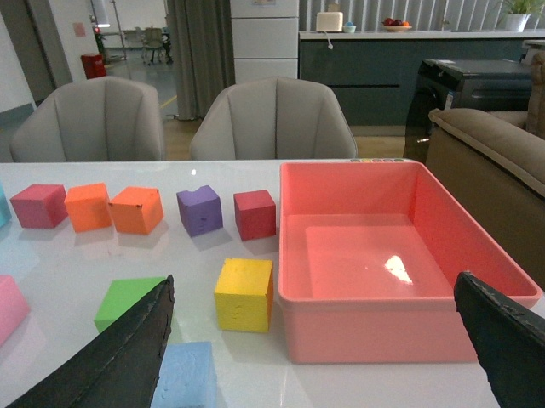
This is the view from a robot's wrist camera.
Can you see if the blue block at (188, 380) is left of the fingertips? Yes.
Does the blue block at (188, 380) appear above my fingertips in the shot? No.
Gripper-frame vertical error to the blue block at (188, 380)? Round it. Down by 8 in.
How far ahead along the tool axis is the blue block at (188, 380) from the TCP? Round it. 4 in.
